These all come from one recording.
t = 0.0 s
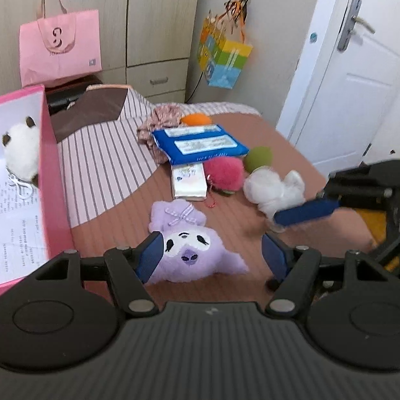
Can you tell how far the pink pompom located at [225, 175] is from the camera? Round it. 0.31 m
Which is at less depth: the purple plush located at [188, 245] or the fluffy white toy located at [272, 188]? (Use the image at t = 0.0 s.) the purple plush
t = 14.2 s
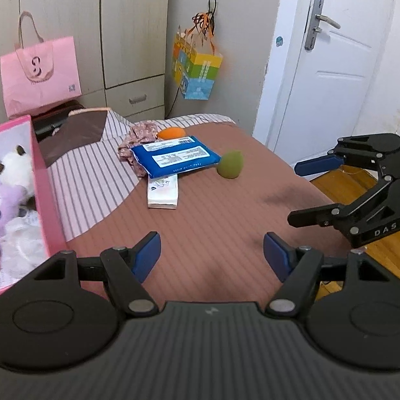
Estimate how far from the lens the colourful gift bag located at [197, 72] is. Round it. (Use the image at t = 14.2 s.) 0.82 m
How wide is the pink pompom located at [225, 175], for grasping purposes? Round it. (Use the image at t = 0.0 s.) 0.05 m
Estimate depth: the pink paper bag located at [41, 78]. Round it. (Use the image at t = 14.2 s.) 0.67 m
